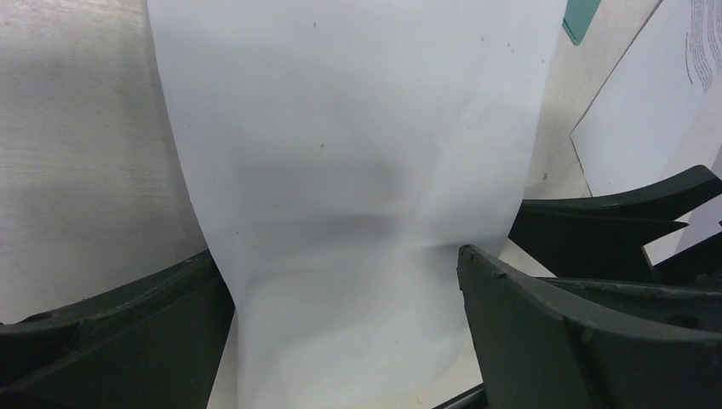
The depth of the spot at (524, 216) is 23.2 cm.
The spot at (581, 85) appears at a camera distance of 26.4 cm.
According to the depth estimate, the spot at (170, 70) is 11.9 cm from the camera.
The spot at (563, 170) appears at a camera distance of 28.9 cm.
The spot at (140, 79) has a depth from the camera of 11.5 cm.
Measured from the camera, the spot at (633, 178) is 38.0 cm away.
